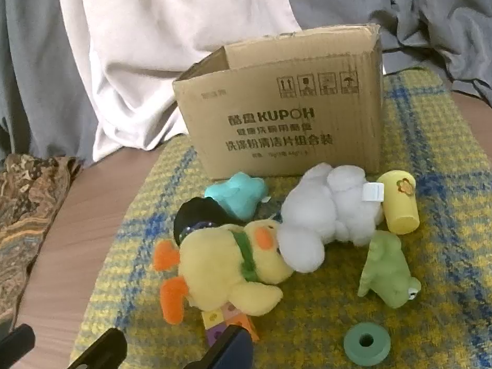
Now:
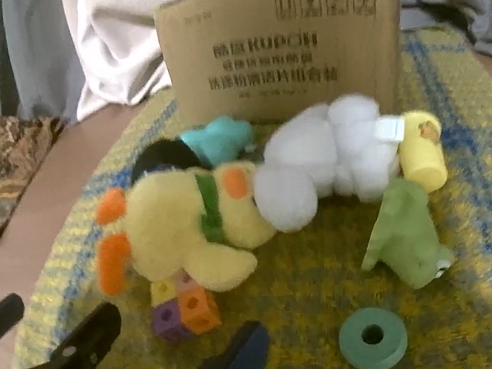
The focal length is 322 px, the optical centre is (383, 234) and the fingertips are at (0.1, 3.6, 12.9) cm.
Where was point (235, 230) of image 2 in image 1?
[265, 272]
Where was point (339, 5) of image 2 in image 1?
[330, 86]
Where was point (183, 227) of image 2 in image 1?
[228, 272]
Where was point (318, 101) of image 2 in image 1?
[318, 163]
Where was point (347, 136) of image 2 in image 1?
[342, 200]
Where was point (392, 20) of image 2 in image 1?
[373, 94]
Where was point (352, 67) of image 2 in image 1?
[343, 134]
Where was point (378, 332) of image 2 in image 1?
[370, 338]
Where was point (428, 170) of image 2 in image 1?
[404, 219]
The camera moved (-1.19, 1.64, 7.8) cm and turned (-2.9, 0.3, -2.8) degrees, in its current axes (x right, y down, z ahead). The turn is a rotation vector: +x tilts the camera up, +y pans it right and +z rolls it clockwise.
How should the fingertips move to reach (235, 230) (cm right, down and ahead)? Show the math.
In image 1: (265, 272)
Lens distortion: too large to triangulate
Depth by eye ≈ 17.8 cm
Right of the camera ≈ -8.9 cm
Down from the camera ≈ -0.2 cm
From the fingertips = (right, down, depth) - fingertips = (-8.9, -0.2, 17.8) - (0.1, 3.6, 12.9) = (-9.0, -3.8, 4.9) cm
Between the fingers? no
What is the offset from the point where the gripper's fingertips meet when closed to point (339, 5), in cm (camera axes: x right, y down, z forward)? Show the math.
In image 1: (330, 86)
Lens distortion: too large to triangulate
Depth by eye ≈ 20.2 cm
Right of the camera ≈ -3.4 cm
Down from the camera ≈ -17.8 cm
From the fingertips = (right, down, depth) - fingertips = (-3.4, -17.8, 20.2) - (0.1, 3.6, 12.9) = (-3.5, -21.4, 7.3) cm
Between the fingers? no
